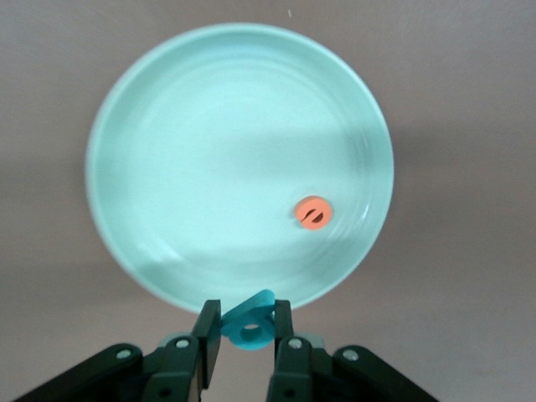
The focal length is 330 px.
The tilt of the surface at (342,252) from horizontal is 42°.
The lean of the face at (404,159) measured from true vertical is 90°.
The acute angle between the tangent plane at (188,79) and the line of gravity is 67°.
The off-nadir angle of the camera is 20°.
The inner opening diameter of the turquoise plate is 18.8 centimeters.
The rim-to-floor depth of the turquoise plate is 2.3 centimeters.
